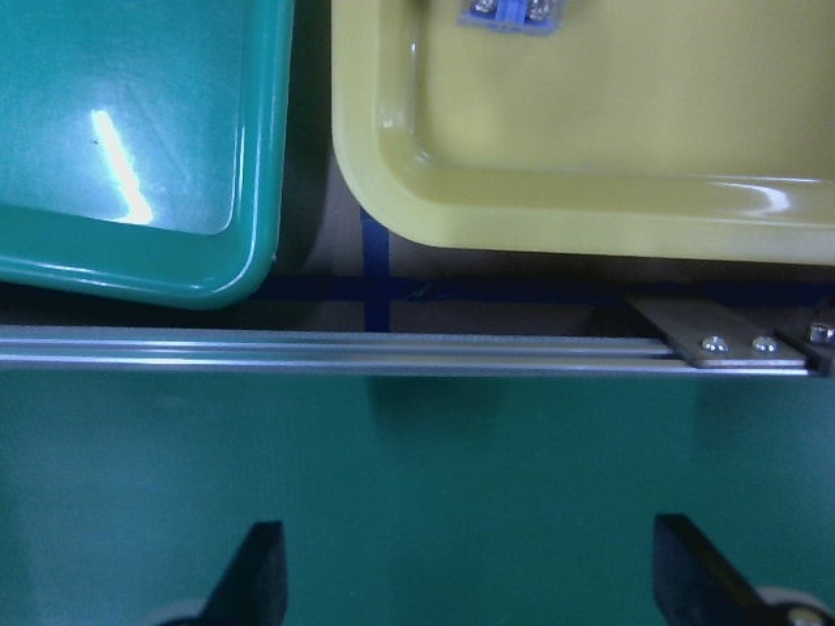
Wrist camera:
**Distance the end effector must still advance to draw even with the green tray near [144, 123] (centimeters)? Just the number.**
6.6

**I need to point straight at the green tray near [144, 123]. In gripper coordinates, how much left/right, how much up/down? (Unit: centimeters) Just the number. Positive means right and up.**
[-10.9, 11.8]

